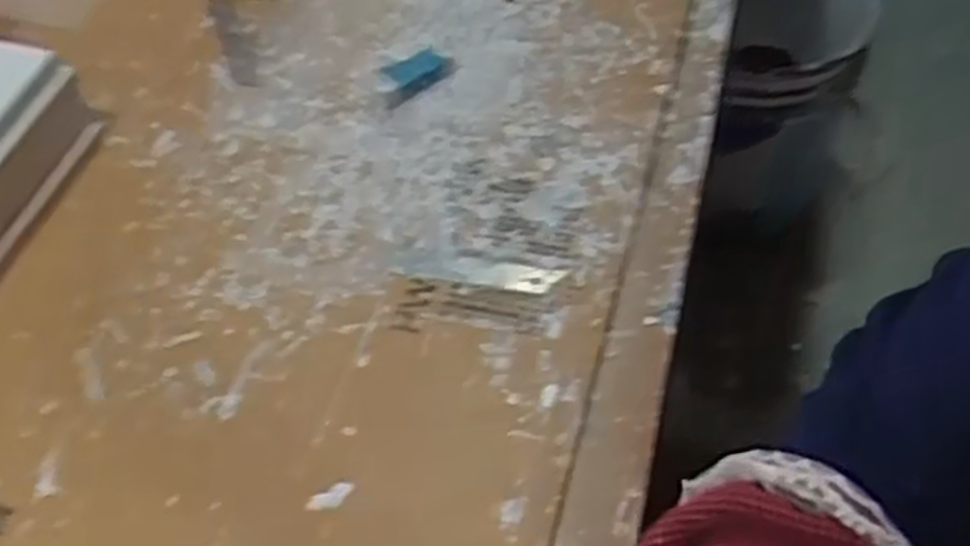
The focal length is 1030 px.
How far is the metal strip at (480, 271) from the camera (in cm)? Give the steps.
Endpoints: (399, 260), (556, 283)
Actual size ≈ 8.6 cm
Size in the image = √((556 − 399)² + (283 − 260)²) = 159 px
Distance = focal length × actual size ÷ size in the image = 1030 × 8.6 ÷ 159 = 55.7 cm
